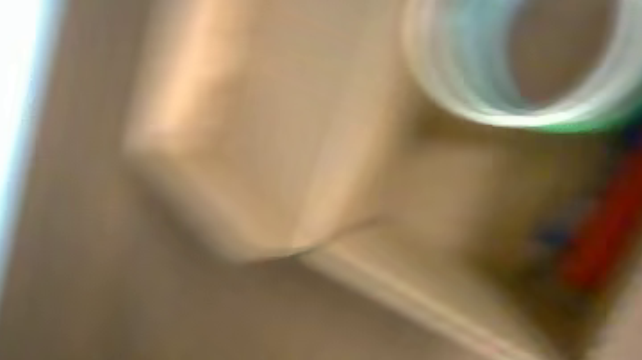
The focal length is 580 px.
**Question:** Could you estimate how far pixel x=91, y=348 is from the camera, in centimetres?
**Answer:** 50.9 cm

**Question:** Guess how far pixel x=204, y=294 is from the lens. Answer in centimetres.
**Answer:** 44.5 cm

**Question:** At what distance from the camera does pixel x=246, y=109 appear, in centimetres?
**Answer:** 40.7 cm

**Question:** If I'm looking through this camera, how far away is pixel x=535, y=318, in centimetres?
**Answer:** 32.8 cm

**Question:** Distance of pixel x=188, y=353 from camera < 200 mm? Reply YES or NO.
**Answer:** NO

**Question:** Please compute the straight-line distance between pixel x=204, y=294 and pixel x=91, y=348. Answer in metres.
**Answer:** 0.151 m

